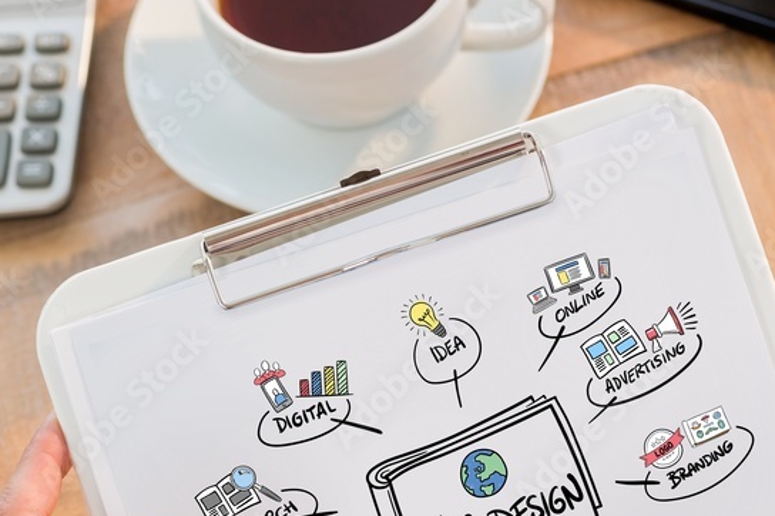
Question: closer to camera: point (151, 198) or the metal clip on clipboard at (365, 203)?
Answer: the metal clip on clipboard at (365, 203)

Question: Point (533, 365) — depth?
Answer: roughly 446 millimeters

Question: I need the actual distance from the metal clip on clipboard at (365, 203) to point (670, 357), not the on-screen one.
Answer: roughly 104 millimeters

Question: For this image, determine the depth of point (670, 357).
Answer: roughly 444 millimeters

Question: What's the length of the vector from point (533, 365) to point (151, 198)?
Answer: roughly 176 millimeters

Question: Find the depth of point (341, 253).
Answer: roughly 448 millimeters

